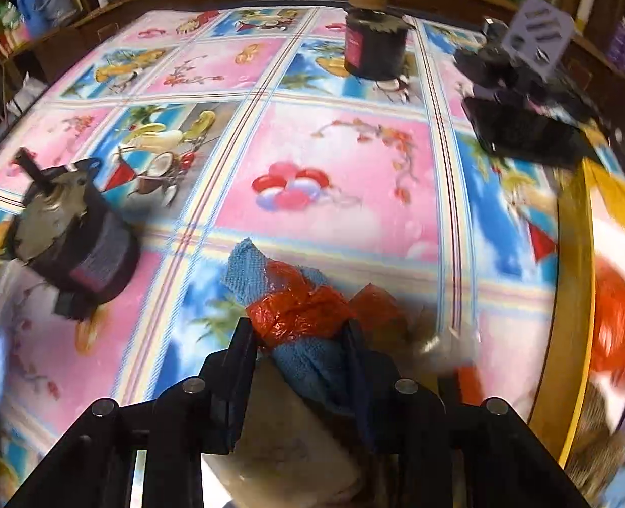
- how far apart the blue cloth at pixel column 301, row 364 and the point at pixel column 69, row 241
I need it in meters. Leave out the unit.
= 0.112
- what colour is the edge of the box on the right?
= yellow
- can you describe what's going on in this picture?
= a black gripper is over a table with a colourful patterned tablecloth, with a bundled cloth at its jaws and dark cylindrical objects, a slotted utensil and a box around it.
- Find the distance between the dark jar at pixel column 373, row 37 and the camera. I need it in meters. Leave out the unit.
= 0.210
- How far off is the tablecloth at pixel column 340, row 150 from whoever took this picture? I need it in meters. Leave out the unit.
= 0.199
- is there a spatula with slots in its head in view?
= yes, there is
